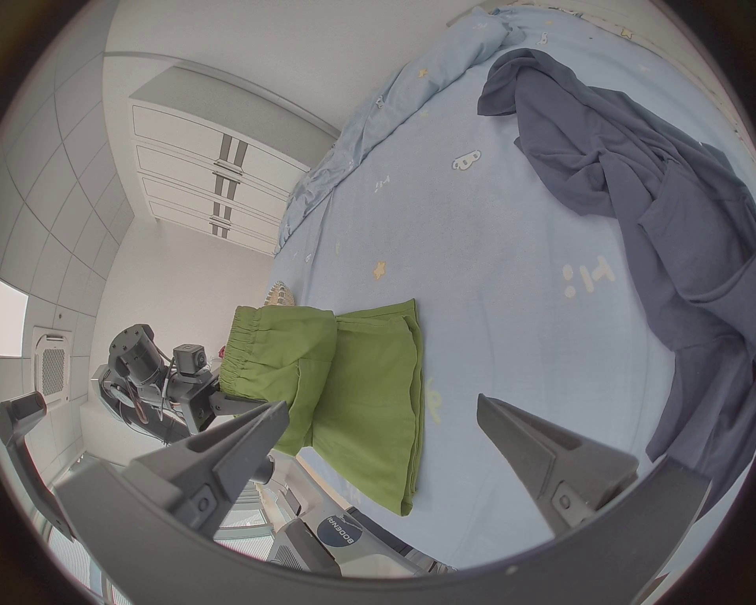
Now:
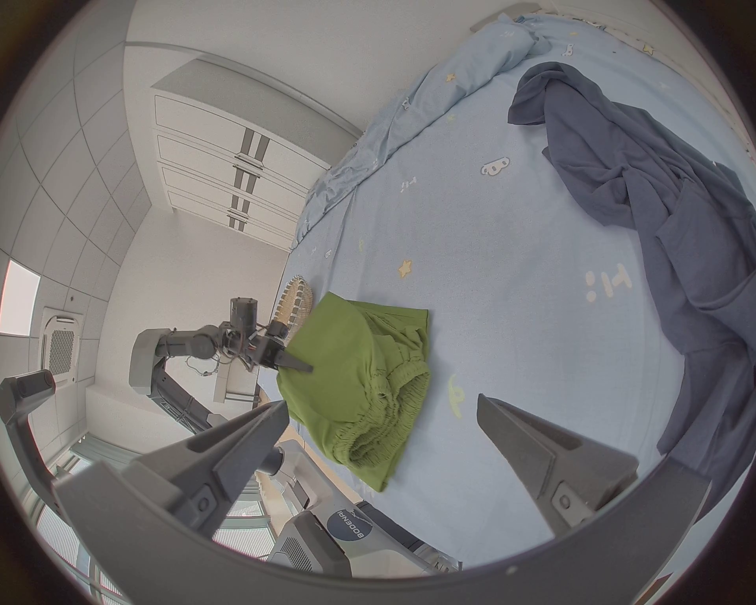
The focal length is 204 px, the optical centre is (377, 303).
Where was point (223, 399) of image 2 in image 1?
hidden
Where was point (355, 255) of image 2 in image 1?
[332, 258]
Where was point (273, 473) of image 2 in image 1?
[265, 482]
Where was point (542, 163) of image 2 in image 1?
[514, 153]
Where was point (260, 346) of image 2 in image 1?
moved
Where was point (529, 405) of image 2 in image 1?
hidden
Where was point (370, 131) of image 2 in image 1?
[346, 132]
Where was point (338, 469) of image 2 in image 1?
[327, 475]
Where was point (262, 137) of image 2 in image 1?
[241, 142]
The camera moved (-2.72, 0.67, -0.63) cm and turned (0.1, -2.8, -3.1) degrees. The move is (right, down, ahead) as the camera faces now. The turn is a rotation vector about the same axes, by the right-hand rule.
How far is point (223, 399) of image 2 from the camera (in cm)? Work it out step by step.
Same point in image 1: hidden, so can't triangulate
Depth ≈ 259.2 cm
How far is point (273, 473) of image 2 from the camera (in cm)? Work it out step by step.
Same point in image 1: (265, 482)
Lens distortion: too large to triangulate
Depth ≈ 41.8 cm
